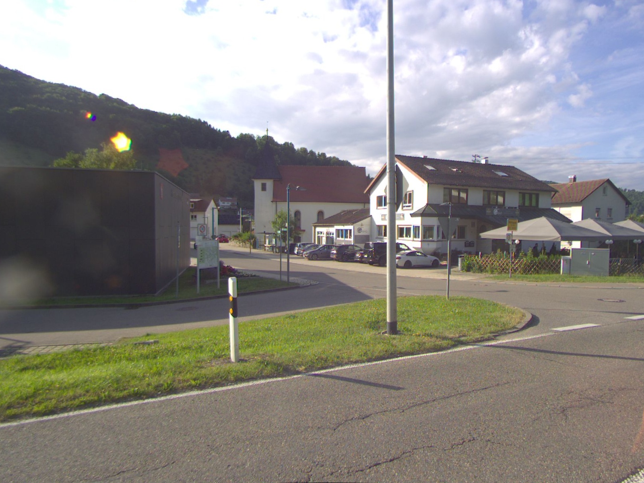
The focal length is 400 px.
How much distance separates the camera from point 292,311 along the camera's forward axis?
38.0 ft

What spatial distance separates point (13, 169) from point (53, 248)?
3.65 m

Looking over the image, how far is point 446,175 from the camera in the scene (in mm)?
36618

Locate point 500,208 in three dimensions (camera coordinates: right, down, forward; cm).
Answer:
(1662, -293, 3657)

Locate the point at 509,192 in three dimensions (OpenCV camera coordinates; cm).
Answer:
(1865, -468, 3909)

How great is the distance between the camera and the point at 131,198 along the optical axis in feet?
61.5

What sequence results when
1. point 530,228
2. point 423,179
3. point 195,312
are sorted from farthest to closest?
point 423,179, point 530,228, point 195,312

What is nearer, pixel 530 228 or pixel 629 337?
pixel 629 337

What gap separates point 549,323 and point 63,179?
19696 mm

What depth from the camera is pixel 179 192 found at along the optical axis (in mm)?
28191

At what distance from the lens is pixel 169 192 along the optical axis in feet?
78.0

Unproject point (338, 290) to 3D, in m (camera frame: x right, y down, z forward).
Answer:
(0.69, 1.95, 16.47)

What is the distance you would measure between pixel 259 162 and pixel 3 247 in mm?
54087

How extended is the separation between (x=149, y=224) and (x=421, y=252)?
69.5 ft

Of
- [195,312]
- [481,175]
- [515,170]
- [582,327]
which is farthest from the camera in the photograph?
[515,170]

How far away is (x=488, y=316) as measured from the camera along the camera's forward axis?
8.32 m

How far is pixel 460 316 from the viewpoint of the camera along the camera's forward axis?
875 centimetres

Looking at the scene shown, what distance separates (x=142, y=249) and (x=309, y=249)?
23.3 m

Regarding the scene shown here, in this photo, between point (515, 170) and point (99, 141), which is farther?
point (99, 141)

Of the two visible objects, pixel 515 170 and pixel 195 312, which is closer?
pixel 195 312

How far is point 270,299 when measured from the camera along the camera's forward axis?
605 inches

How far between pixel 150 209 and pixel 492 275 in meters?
18.5

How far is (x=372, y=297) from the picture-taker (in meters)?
13.0
